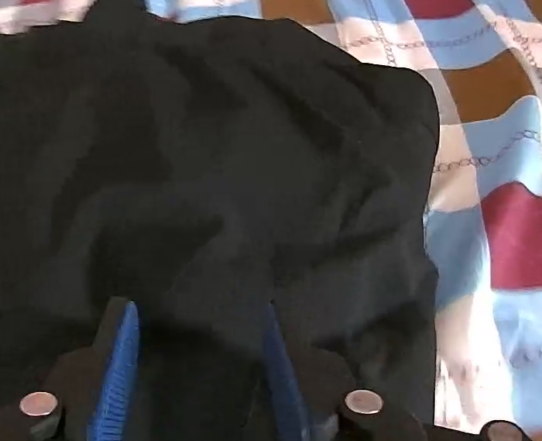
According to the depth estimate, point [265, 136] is 22.5 cm from the camera.
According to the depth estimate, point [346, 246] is 21.1 cm from the camera.
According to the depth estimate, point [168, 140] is 21.6 cm from the camera.
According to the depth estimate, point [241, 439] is 18.7 cm from the camera.
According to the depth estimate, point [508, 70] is 34.7 cm from the camera.
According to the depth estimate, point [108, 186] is 20.8 cm from the camera.
